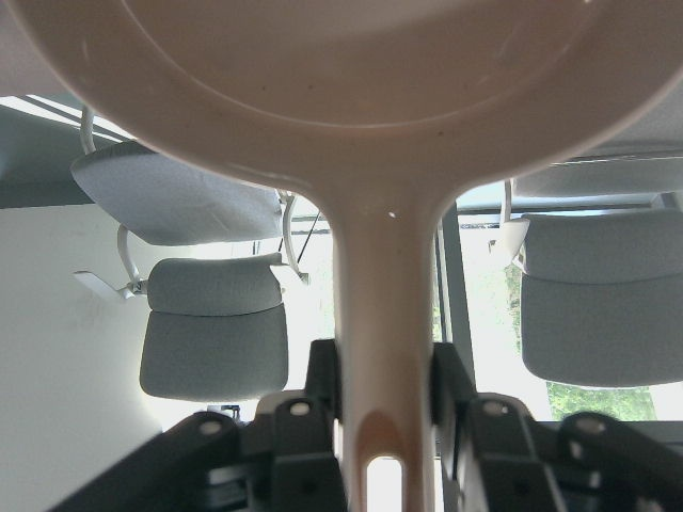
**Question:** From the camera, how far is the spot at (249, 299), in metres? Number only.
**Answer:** 1.54

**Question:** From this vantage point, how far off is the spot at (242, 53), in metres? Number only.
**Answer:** 0.18

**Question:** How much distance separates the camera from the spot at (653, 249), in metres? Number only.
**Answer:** 1.27

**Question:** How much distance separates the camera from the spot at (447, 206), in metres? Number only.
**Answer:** 0.15

